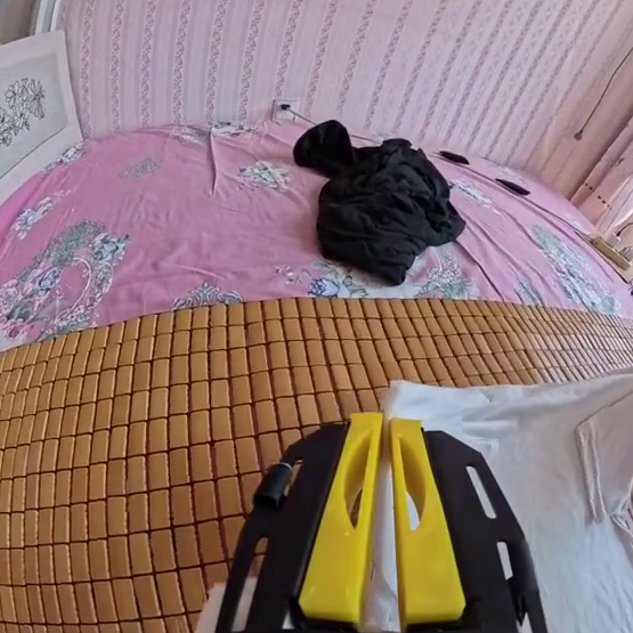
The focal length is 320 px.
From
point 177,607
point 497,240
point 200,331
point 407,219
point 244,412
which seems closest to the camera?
point 177,607

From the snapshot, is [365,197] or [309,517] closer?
[309,517]

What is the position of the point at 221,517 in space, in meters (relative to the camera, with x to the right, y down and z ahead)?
(-0.091, 0.164, 0.239)

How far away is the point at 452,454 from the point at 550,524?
321 millimetres

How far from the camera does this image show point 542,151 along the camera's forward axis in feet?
4.36

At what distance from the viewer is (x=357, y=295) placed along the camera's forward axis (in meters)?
0.47

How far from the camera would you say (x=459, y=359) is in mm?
403

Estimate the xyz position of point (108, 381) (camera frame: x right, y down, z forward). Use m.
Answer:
(-0.239, 0.055, 0.330)

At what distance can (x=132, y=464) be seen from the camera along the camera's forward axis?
10.48 inches

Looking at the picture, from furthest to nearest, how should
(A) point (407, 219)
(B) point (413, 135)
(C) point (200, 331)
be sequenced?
(B) point (413, 135)
(A) point (407, 219)
(C) point (200, 331)

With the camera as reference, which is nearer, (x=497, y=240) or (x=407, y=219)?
(x=407, y=219)

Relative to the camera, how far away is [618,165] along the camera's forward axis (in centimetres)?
115.7

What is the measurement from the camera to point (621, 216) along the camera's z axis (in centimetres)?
115.9

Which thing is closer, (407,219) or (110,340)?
(110,340)

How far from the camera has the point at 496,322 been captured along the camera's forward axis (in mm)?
466

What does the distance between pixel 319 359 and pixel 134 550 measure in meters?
0.27

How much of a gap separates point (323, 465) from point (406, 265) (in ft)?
1.47

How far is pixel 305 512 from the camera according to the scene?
0.07m

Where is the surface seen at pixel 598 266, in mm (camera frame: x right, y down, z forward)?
(884, -237, 796)

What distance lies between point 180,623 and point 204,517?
0.10 m

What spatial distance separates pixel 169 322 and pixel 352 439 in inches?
14.02

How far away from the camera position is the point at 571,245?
32.80 inches

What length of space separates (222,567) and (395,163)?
2.584ft
